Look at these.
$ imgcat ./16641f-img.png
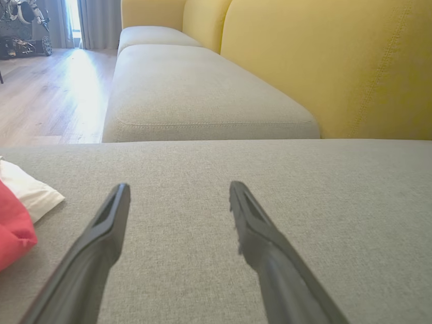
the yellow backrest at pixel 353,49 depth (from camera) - 66 cm
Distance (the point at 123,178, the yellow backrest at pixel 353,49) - 64 cm
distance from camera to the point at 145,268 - 20 cm
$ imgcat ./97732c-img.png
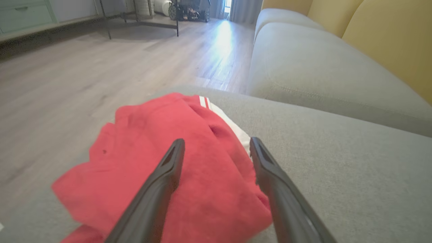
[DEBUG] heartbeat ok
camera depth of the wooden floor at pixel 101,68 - 115 cm
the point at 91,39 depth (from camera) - 157 cm
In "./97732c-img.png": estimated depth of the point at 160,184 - 7 cm
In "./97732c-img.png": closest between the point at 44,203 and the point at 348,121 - The point at 44,203
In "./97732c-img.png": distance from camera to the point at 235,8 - 300 cm
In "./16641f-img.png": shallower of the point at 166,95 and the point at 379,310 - The point at 379,310
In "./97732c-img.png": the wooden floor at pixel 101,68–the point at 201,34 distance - 140 cm
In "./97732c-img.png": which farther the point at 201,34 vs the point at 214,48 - The point at 201,34
